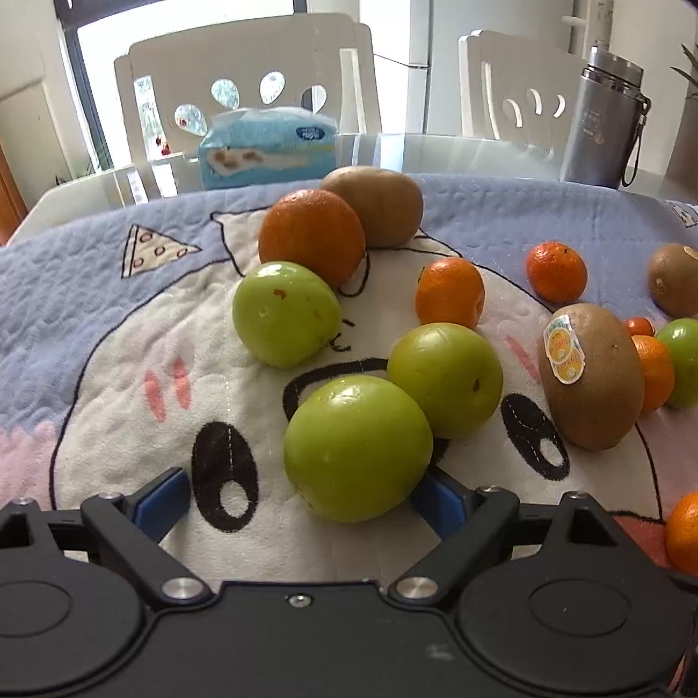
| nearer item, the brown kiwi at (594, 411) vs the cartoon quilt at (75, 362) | the brown kiwi |
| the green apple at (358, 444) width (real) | 48 mm |
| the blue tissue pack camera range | 321 mm |
